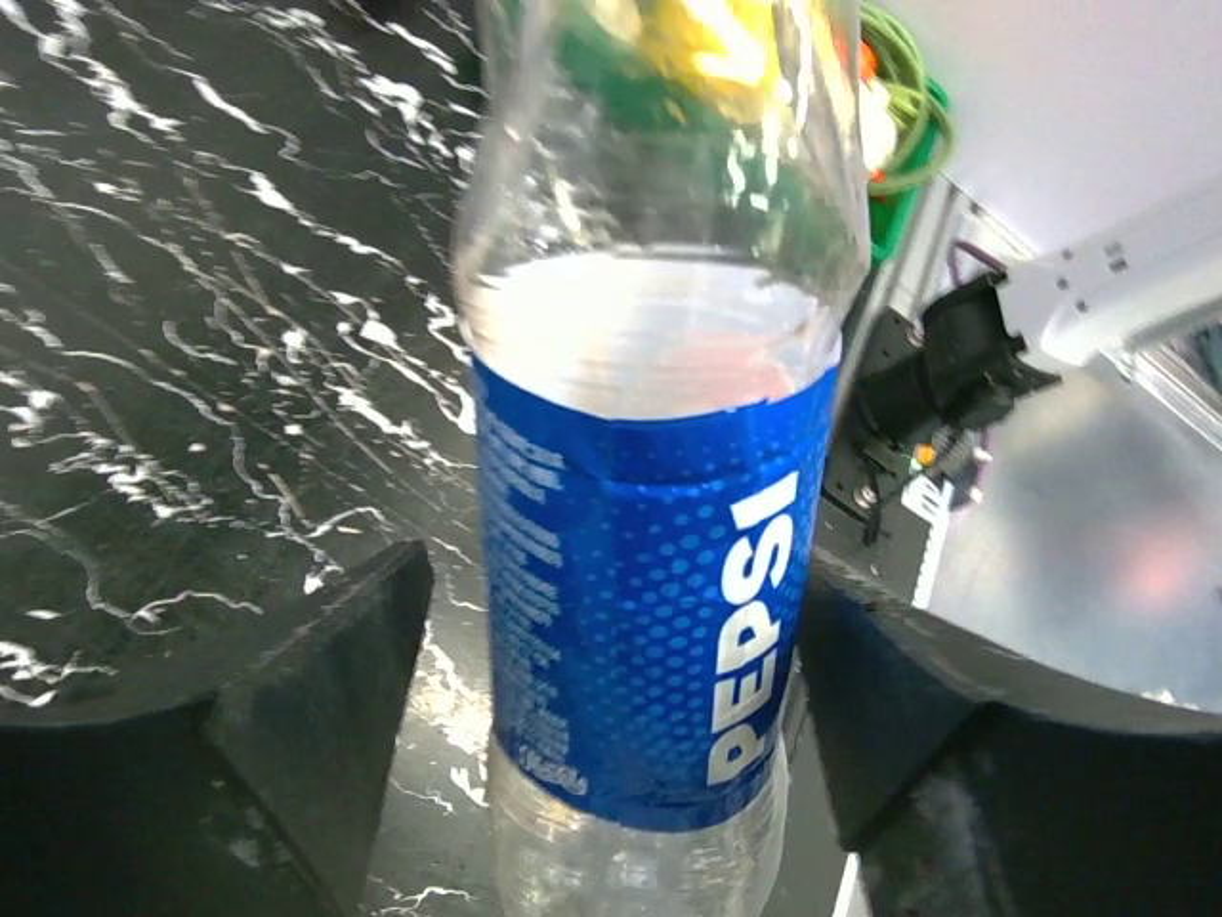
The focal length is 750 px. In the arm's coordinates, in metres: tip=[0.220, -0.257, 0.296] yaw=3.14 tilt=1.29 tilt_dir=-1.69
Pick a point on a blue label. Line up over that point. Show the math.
Blue label: at (646, 543)
Where the gripper would land: (604, 562)
Error right in the image: about -0.017 m (measured in the arm's xy plane; from this camera angle, the point appears right of the landing spot)
Error up in the image: about -0.014 m (measured in the arm's xy plane; from this camera angle, the point appears above the landing spot)
Image right, in the arm's axes = (cos(yaw), sin(yaw)) = (cos(3.14), sin(3.14)) = (-1.000, 0.002)
Image up, in the arm's axes = (-sin(yaw), cos(yaw)) = (-0.002, -1.000)
Move = error right * image right + error up * image up = -0.017 * (-1.000, 0.002) + (-0.014) * (-0.002, -1.000) = (0.017, 0.014) m
New position = tip + move = (0.220, -0.257) + (0.017, 0.014) = (0.237, -0.243) m
Length of the move = sqrt(0.017^2 + 0.014^2) = 0.022 m
Lined up to begin with (within 0.02 m)? 0.022 >= 0.02, so no
